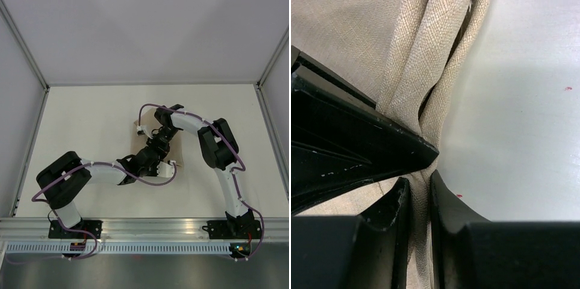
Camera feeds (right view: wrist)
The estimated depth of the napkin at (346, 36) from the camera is 6 inches.
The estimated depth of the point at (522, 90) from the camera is 4 inches.
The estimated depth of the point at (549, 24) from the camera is 4 inches.
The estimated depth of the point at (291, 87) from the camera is 3 inches.
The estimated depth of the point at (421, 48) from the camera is 4 inches.
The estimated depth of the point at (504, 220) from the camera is 5 inches.
